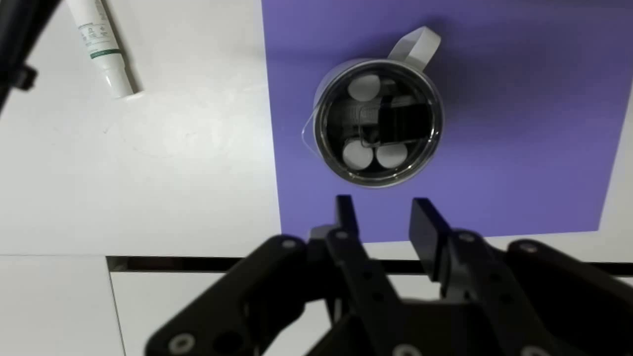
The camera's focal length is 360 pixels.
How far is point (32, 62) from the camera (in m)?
0.315
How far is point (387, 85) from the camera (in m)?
0.239
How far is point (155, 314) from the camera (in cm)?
40.7
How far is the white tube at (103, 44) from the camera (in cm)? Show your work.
Actual span ≈ 2.3 cm
Edges: (88, 51), (115, 40)
Span in the image = √((115 − 88)² + (51 − 40)²) = 29 px
Distance = focal length × actual span ÷ span in the image = 360 × 2.3 ÷ 29 = 28.6 cm
